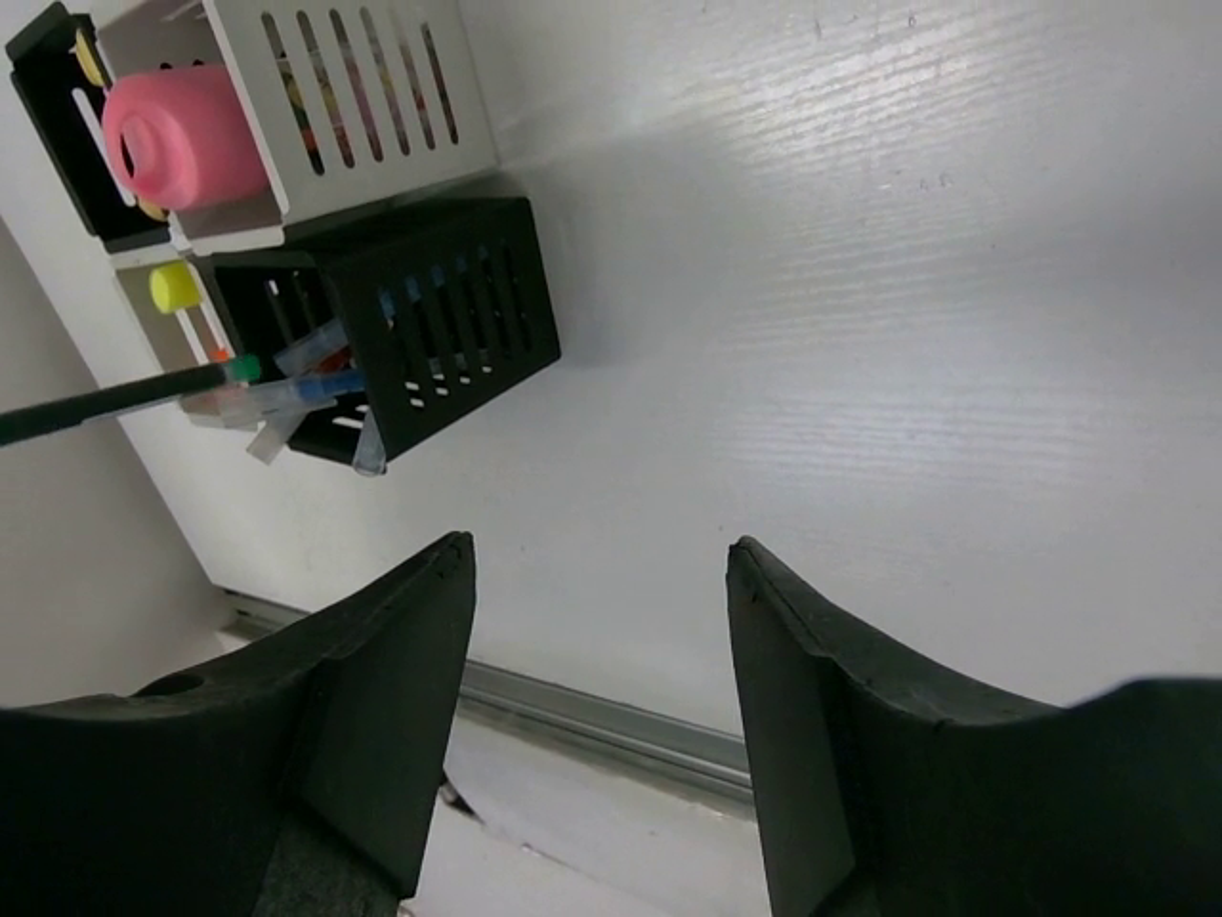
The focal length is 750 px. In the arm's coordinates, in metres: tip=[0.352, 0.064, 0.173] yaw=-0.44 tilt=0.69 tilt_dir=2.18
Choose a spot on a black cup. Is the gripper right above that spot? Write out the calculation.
Black cup: pixel (449, 316)
Going straight down, the gripper lands at: (877, 314)
Error right in the picture ≈ -0.147 m
Error up in the picture ≈ -0.014 m
Picture right, in the arm's axes = (cos(yaw), sin(yaw)) = (cos(-0.44), sin(-0.44)) = (0.905, -0.426)
Picture up, in the arm's axes = (-sin(yaw), cos(yaw)) = (0.426, 0.905)
Move = error right × picture right + error up × picture up = -0.147 × (0.905, -0.426) + (-0.014) × (0.426, 0.905) = (-0.139, 0.050) m
Target = tip + move = (0.352, 0.064) + (-0.139, 0.050) = (0.213, 0.114) m
Distance to move = √((-0.139)² + 0.050²) = 0.148 m
Lined up (within 0.02 m)? 0.148 ≥ 0.02, so no
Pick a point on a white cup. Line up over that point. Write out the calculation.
White cup: pixel (363, 96)
Going straight down, the gripper lands at: (877, 314)
Error right in the picture ≈ -0.173 m
Error up in the picture ≈ 0.064 m
Picture right, in the arm's axes = (cos(yaw), sin(yaw)) = (cos(-0.44), sin(-0.44)) = (0.905, -0.426)
Picture up, in the arm's axes = (-sin(yaw), cos(yaw)) = (0.426, 0.905)
Move = error right × picture right + error up × picture up = -0.173 × (0.905, -0.426) + 0.064 × (0.426, 0.905) = (-0.129, 0.132) m
Target = tip + move = (0.352, 0.064) + (-0.129, 0.132) = (0.223, 0.196) m
Distance to move = √((-0.129)² + 0.132²) = 0.185 m
Lined up already (within 0.02 m)? 0.185 ≥ 0.02, so no
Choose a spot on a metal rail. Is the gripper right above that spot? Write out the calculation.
Metal rail: pixel (611, 711)
Going straight down, the gripper lands at: (877, 314)
Error right in the picture ≈ -0.124 m
Error up in the picture ≈ -0.297 m
Picture right, in the arm's axes = (cos(yaw), sin(yaw)) = (cos(-0.44), sin(-0.44)) = (0.905, -0.426)
Picture up, in the arm's axes = (-sin(yaw), cos(yaw)) = (0.426, 0.905)
Move = error right × picture right + error up × picture up = -0.124 × (0.905, -0.426) + (-0.297) × (0.426, 0.905) = (-0.239, -0.216) m
Target = tip + move = (0.352, 0.064) + (-0.239, -0.216) = (0.113, -0.152) m
Distance to move = √((-0.239)² + (-0.216)²) = 0.322 m
Lined up (within 0.02 m)? 0.322 ≥ 0.02, so no
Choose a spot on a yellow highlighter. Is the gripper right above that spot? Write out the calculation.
Yellow highlighter: pixel (172, 287)
Going straight down, the gripper lands at: (877, 314)
Error right in the picture ≈ -0.270 m
Error up in the picture ≈ -0.012 m (as if seen from straight overhead; perspective puts the point's pixel above the landing spot)
Picture right, in the arm's axes = (cos(yaw), sin(yaw)) = (cos(-0.44), sin(-0.44)) = (0.905, -0.426)
Picture up, in the arm's axes = (-sin(yaw), cos(yaw)) = (0.426, 0.905)
Move = error right × picture right + error up × picture up = -0.270 × (0.905, -0.426) + (-0.012) × (0.426, 0.905) = (-0.249, 0.104) m
Target = tip + move = (0.352, 0.064) + (-0.249, 0.104) = (0.103, 0.168) m
Distance to move = √((-0.249)² + 0.104²) = 0.270 m
Lined up (within 0.02 m)? 0.270 ≥ 0.02, so no
